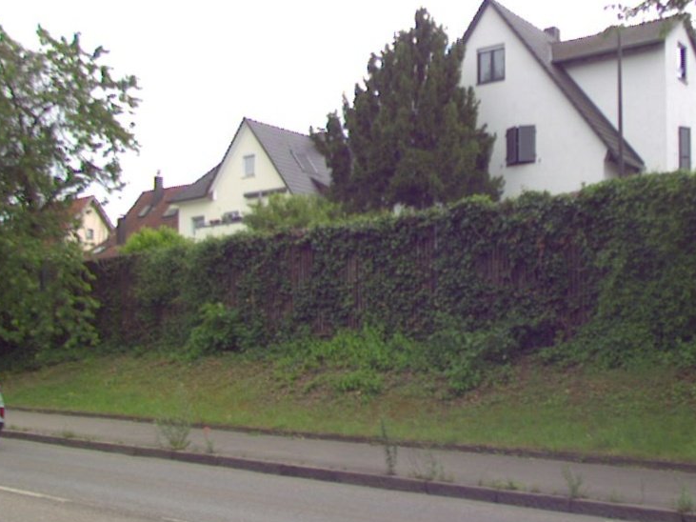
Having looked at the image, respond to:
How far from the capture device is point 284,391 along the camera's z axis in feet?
64.4

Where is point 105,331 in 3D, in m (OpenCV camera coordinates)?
(-6.97, 2.02, 28.02)

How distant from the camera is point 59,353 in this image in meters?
29.1

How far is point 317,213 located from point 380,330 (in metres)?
18.3

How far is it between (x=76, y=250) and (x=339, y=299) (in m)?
8.17

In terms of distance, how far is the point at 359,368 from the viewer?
62.4 feet

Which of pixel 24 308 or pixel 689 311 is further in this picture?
pixel 24 308

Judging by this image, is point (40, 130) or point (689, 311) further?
point (40, 130)

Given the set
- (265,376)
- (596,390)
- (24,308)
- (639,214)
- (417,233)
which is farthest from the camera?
(24,308)

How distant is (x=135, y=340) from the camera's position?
2704 centimetres

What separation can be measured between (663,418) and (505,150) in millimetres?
20650

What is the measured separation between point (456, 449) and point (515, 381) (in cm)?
312

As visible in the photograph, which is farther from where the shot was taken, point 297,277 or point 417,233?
point 297,277

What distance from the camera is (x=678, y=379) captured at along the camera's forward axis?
1439 cm

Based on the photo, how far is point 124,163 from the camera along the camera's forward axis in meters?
28.0

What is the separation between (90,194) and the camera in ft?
86.9

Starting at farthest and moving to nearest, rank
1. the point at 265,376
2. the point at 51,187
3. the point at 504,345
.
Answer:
1. the point at 51,187
2. the point at 265,376
3. the point at 504,345

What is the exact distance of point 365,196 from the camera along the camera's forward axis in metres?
31.4

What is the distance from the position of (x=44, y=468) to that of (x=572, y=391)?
8160mm

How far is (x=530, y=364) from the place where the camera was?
16.9 metres

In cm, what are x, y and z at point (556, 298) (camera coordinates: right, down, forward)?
(386, 68, 1732)

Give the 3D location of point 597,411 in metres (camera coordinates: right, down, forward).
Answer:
(3.86, 2.26, 14.32)

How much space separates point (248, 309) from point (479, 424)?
9.57 m
